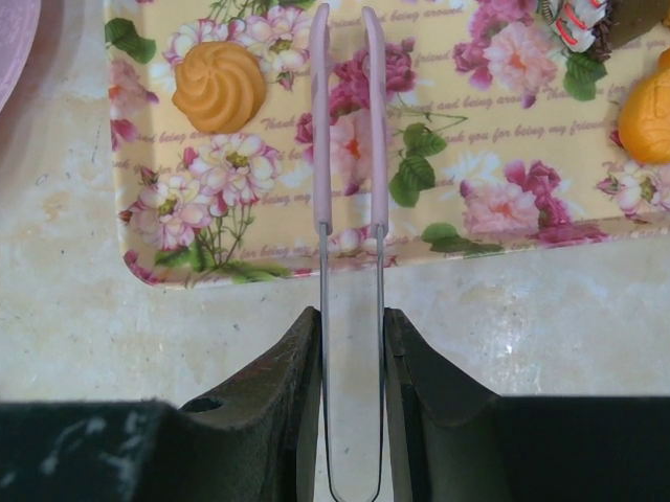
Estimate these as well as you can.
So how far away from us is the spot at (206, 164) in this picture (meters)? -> Around 0.210 m
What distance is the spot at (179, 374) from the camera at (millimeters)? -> Around 207 mm
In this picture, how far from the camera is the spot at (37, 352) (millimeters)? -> Around 217 mm
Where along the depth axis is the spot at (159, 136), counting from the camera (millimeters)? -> Around 215 mm
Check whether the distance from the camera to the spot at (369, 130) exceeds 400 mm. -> No
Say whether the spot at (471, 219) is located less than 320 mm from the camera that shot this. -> Yes
